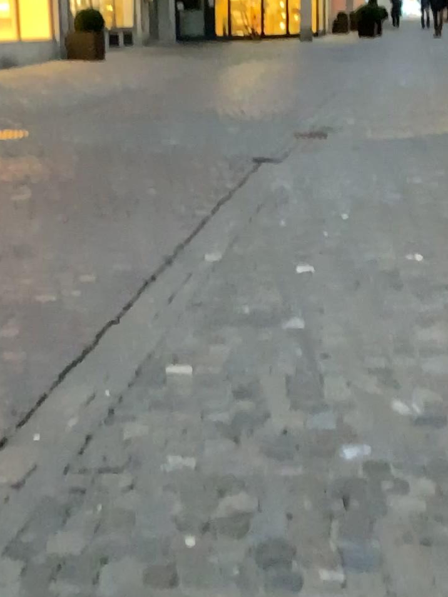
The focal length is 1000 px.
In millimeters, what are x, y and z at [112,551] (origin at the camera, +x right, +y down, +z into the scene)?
(-255, 575, 2388)

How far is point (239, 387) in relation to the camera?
3276 mm

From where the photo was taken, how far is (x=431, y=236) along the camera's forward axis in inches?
184

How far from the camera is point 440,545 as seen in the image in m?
2.33

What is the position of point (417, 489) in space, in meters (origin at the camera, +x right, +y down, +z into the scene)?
(0.49, 0.48, 2.58)

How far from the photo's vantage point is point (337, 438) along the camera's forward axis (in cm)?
288

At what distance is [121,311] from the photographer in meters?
4.00

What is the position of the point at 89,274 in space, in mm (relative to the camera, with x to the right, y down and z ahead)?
(-588, -108, 4387)

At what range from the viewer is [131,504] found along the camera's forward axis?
8.52 feet

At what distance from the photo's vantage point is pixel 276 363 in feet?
11.3

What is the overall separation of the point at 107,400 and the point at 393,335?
3.60 ft

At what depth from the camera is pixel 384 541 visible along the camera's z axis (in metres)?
2.36

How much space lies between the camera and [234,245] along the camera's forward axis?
15.4 feet
